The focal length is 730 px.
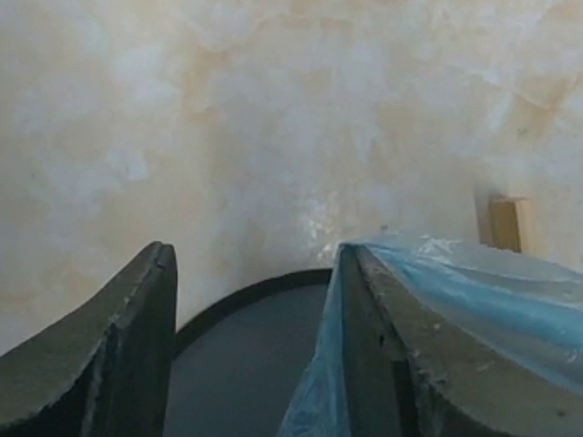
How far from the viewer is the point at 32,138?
0.314 m

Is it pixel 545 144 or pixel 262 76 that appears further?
pixel 545 144

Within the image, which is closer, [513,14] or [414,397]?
[414,397]

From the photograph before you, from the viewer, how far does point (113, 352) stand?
90 mm

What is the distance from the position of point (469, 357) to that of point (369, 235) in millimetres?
286

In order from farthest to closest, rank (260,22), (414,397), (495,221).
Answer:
(495,221), (260,22), (414,397)

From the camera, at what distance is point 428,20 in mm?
383

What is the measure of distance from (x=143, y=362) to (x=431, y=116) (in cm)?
30.8

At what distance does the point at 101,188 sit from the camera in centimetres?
32.6

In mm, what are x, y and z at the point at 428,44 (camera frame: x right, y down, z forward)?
(72, -93, 383)

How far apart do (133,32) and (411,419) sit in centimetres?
28.2

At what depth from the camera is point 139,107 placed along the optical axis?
33.1cm

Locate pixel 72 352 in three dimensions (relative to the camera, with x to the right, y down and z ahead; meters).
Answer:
(-0.027, 0.016, 0.089)

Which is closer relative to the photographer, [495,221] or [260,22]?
[260,22]

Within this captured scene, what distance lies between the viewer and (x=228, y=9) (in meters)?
0.344

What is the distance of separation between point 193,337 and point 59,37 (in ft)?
0.494

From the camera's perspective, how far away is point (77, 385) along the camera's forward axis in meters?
0.078

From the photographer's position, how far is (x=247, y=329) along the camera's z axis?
0.350 m

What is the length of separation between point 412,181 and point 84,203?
16.8 centimetres

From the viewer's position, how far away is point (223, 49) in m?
0.344

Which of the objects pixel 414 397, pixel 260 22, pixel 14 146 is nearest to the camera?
pixel 414 397

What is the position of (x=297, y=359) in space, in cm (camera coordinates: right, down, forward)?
(0.2, 6.8, 35.8)

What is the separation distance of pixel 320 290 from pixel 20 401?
0.296m
